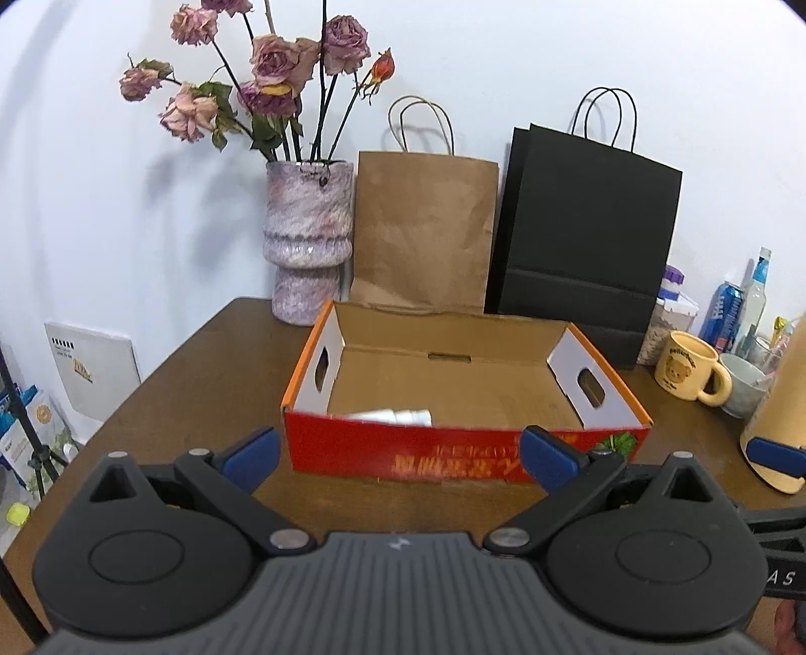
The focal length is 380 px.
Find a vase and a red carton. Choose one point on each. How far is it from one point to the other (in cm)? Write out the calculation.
Vase: pixel (309, 208), depth ≈ 46.5 cm
Red carton: pixel (488, 378), depth ≈ 47.3 cm
Difference across the image ≈ 32.2 cm
Depth difference = 47.3 - 46.5 = 0.8 cm
Straight-line distance = √(difference across the image² + depth difference²) = √(32.2² + 0.8²) = 32.2 cm
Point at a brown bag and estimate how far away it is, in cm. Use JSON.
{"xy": [423, 210], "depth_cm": 51.7}
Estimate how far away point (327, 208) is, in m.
0.48
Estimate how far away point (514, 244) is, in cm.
47.7
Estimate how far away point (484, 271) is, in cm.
54.0
